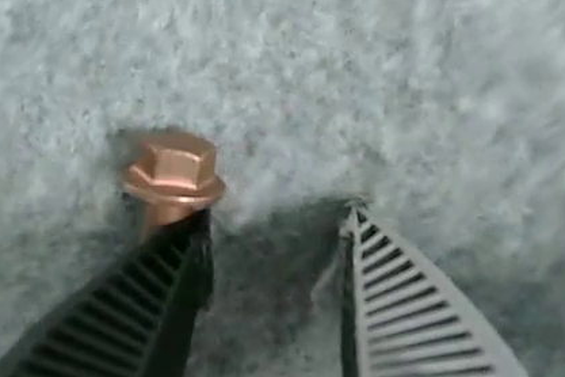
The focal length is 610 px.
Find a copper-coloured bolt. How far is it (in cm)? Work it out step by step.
Location: (174, 178)
Opposite edges: (129, 193), (214, 165)
Size in the image = sqrt((214 - 129)^2 + (193 - 165)^2) = 89 px
True size ≈ 1.7 cm
Distance from the camera = focal length * true size / size in the image = 610 * 1.7 / 89 = 11.7 cm
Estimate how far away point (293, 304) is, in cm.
12.4
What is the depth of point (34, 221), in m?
0.130
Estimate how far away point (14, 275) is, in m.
0.132
